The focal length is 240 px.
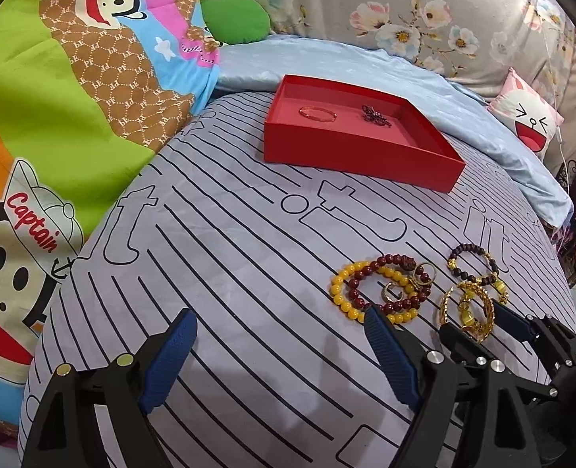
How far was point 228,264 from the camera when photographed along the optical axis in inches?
6.89

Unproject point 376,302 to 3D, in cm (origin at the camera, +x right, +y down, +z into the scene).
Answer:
(6.6, 5.0, 16.7)

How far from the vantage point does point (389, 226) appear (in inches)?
8.50

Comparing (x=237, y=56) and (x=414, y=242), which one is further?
(x=237, y=56)

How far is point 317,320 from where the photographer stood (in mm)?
155

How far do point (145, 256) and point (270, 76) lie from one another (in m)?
0.400

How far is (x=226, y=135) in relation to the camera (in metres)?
0.293

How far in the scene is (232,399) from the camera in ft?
0.379

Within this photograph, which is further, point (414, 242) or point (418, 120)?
point (418, 120)

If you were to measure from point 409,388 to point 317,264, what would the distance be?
0.412 ft

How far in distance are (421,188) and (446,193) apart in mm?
41

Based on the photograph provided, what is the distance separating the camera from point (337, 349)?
0.143 m

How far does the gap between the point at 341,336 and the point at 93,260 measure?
20.6 cm

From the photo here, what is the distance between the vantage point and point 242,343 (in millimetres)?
140

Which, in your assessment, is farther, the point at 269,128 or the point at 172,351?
the point at 269,128

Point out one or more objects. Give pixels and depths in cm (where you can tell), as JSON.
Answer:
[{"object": "white cartoon pillow", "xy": [528, 118]}, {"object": "pale blue quilt", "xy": [457, 99], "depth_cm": 66.8}, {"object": "thin bangle", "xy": [318, 112]}, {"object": "cartoon monkey blanket", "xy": [60, 122]}, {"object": "red tray", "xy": [358, 158], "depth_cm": 24.5}]

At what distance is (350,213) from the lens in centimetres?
22.1

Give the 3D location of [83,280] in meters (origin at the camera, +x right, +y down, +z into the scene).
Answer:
(-0.166, 0.037, 0.145)
